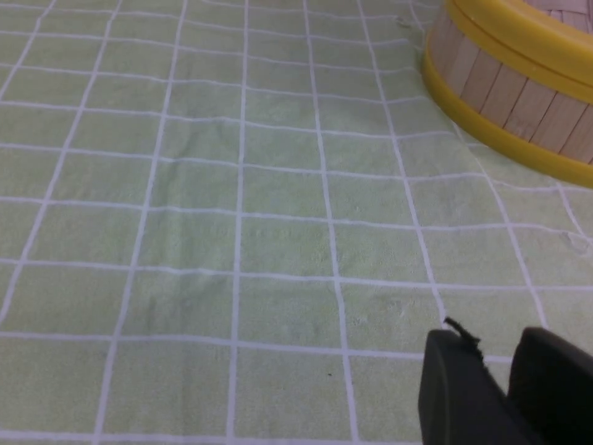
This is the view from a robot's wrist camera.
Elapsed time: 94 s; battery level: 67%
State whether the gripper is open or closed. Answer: It looks closed or nearly closed
closer to camera: pixel (235, 28) or pixel (446, 224)? Return JSON. Answer: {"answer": "pixel (446, 224)"}
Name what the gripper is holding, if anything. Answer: Nothing
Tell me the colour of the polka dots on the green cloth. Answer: No polka dots; it has pale grid lines
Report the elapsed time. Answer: 94 s
Depth reading at pixel (405, 124)? Answer in cm. Return JSON. Answer: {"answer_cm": 36.6}
What's the depth to the basket wall at (529, 114)? Answer in cm. Return JSON. Answer: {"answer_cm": 33.8}
